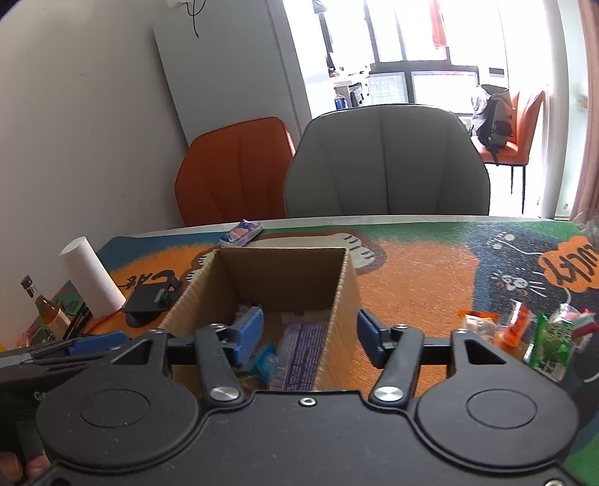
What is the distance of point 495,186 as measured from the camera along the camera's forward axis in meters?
1.849

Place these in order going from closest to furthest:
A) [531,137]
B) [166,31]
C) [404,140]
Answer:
[404,140] < [166,31] < [531,137]

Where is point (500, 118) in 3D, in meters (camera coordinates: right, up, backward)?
(1.200, 0.805, -1.298)

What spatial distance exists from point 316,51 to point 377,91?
209.3 centimetres

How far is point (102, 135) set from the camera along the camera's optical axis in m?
0.666

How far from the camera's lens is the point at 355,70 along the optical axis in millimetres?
2375

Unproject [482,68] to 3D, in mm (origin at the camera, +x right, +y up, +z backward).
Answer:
(1808, 1855, -2022)

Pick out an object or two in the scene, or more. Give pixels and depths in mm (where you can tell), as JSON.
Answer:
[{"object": "bottle", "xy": [45, 310]}, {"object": "long purple pack", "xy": [303, 351], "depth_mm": 251}]

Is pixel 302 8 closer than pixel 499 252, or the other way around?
pixel 499 252

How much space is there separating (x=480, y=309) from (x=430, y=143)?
421 millimetres

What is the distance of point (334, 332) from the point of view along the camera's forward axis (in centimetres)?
20.1

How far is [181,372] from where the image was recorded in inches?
8.64

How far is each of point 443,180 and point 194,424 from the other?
642 mm

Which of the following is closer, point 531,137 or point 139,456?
point 139,456

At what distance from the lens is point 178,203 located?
3.017 feet

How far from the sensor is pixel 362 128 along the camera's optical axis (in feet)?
2.029

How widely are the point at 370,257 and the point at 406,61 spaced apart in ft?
9.551

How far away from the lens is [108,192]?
724 millimetres
